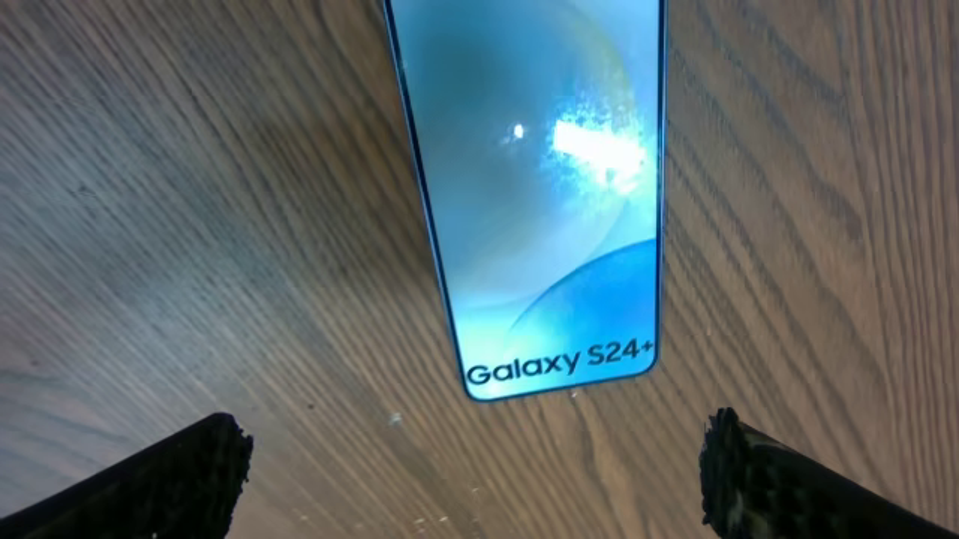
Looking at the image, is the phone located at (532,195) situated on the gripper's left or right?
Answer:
Right.
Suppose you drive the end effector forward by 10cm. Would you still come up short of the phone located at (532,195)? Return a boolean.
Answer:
False
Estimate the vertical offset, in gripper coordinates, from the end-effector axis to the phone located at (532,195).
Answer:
Up 2.6cm.
